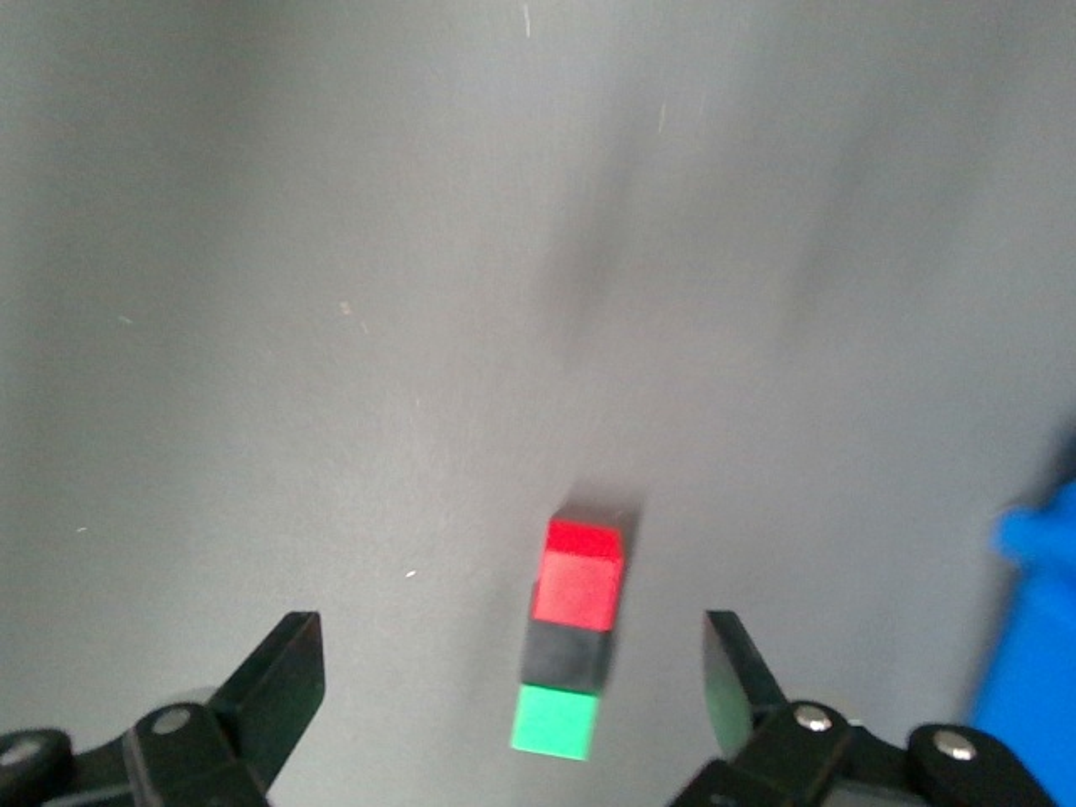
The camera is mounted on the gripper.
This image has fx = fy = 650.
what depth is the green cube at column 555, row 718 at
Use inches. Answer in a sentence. The green cube at column 555, row 718 is at a depth of 11.7 in.
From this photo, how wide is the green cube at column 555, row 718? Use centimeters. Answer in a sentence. From the image, the width of the green cube at column 555, row 718 is estimated at 3.5 cm.
